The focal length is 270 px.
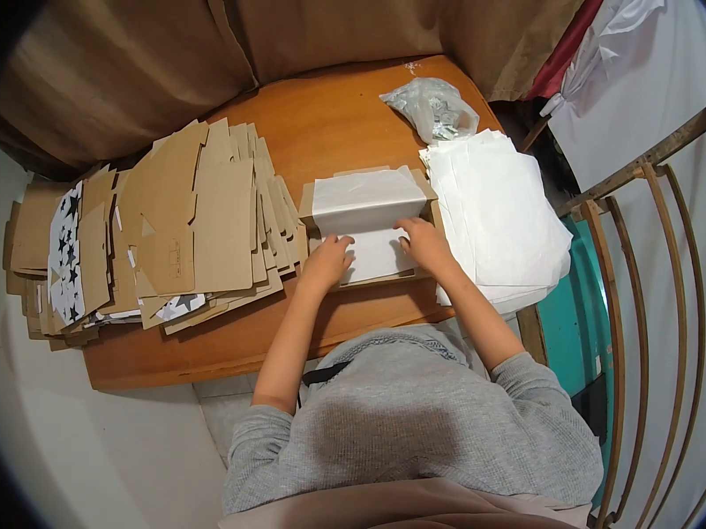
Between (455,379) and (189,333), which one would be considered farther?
(189,333)

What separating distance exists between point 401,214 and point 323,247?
0.734 feet

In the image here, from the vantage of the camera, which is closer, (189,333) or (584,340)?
(189,333)

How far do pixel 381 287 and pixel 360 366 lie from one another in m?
0.238

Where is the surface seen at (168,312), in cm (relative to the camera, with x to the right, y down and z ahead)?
(-38.3, 9.9, 46.1)

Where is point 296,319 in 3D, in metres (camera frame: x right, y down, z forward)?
(-0.083, 0.079, 0.384)

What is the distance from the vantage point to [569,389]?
61.4 centimetres

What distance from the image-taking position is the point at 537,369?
0.277 meters

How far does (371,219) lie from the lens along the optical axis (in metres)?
0.594

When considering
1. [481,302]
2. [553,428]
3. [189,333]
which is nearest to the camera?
[553,428]

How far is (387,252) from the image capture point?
56.7cm

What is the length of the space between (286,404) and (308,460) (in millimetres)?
183

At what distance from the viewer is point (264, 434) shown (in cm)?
25.7

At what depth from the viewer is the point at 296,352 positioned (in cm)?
37.7

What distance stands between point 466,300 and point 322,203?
12.27 inches

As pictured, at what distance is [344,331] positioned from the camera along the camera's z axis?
1.817 feet

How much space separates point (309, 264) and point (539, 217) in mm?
532

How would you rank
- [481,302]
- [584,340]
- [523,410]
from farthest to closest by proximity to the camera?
[584,340] → [481,302] → [523,410]

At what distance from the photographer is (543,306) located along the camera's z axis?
0.659 metres

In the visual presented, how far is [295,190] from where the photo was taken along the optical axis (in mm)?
585

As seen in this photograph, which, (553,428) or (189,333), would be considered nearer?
(553,428)

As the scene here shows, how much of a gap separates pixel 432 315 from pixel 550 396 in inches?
13.30

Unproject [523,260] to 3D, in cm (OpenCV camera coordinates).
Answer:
(37.5, -0.7, 51.6)
